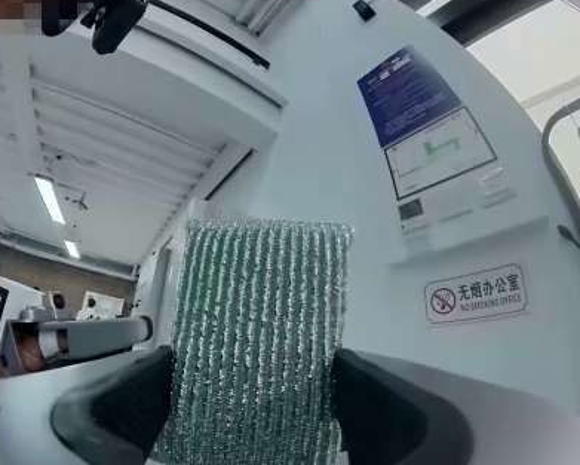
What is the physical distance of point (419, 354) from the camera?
0.512 m

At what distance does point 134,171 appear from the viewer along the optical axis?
2030mm

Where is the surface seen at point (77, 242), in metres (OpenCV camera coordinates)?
(-4.492, 0.199, 3.489)

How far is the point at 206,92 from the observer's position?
1158 mm

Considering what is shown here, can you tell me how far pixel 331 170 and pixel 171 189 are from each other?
2.114 meters

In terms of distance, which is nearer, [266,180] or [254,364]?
[254,364]

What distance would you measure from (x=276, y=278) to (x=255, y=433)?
6.4 centimetres

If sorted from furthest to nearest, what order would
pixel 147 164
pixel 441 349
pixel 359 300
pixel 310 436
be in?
pixel 147 164 > pixel 359 300 > pixel 441 349 > pixel 310 436

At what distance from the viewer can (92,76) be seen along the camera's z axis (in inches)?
36.36

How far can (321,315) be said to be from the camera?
86 millimetres

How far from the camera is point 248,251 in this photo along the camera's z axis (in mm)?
93

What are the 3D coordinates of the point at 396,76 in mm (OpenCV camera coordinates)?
(452, -624, 788)

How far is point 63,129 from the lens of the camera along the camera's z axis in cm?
134.2

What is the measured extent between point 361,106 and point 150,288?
4.493ft

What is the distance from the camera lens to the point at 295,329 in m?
0.083

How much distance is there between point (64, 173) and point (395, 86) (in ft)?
10.614

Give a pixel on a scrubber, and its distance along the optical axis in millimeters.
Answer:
[261,321], 83 millimeters

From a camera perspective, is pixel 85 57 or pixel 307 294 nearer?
pixel 307 294
